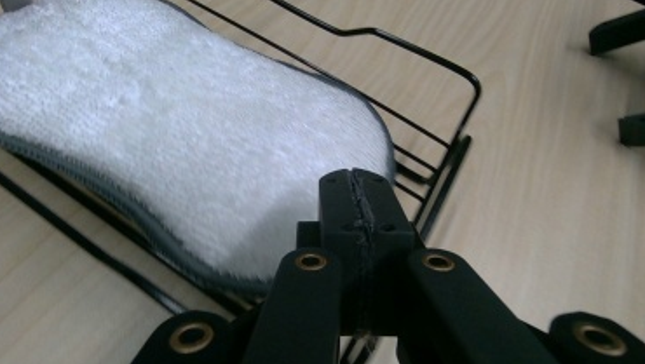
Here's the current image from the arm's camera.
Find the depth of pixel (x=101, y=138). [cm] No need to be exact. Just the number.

15

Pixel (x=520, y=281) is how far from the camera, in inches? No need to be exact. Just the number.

7

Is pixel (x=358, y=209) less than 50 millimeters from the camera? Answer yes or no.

no

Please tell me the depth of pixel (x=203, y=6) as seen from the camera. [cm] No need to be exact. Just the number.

24

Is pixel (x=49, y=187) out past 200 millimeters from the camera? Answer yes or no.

no

